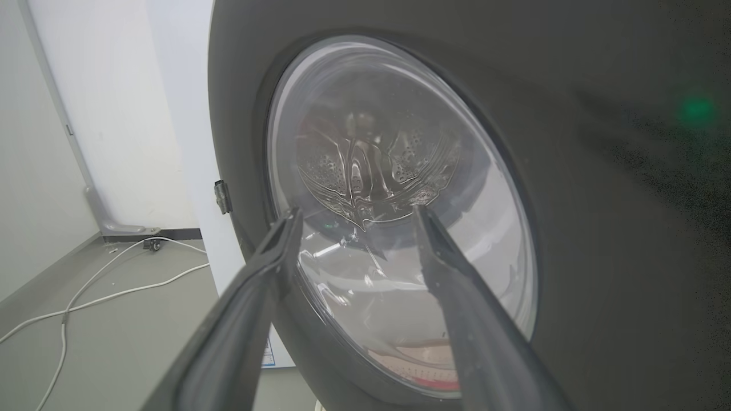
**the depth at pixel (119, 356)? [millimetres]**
659 mm

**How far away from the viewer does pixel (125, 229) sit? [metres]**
1.052 m

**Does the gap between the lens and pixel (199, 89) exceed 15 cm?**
yes

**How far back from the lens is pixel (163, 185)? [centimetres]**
101.6 cm

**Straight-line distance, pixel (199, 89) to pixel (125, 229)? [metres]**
1.018 m

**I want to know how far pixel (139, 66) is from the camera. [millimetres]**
830 mm

